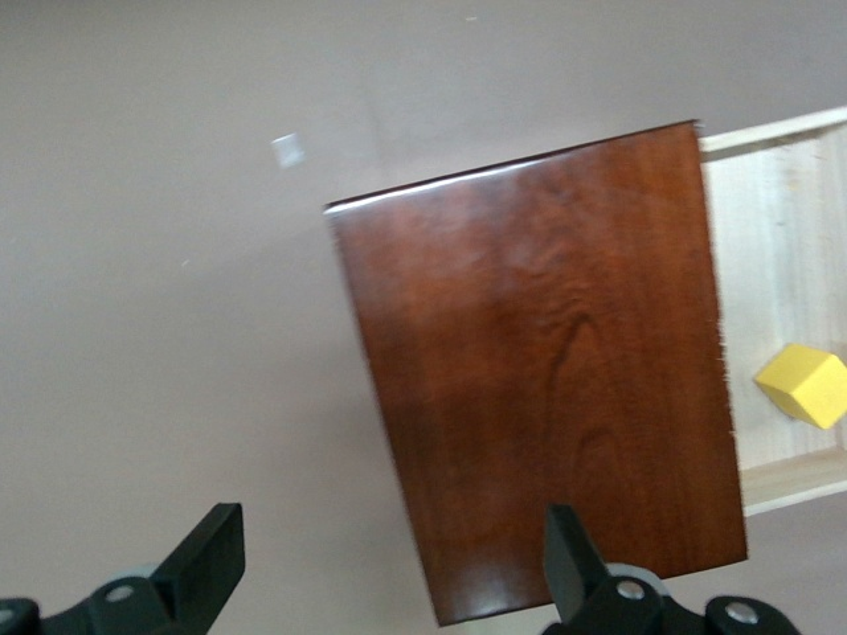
(1) Align with the yellow block at (803, 380): left or right?
Solution: right
(2) How far does the arm still need to advance before the fingertips are even with the yellow block at (803, 380) (cm)? Roughly is fine. Write numbers in words.
Solution: twenty-six centimetres
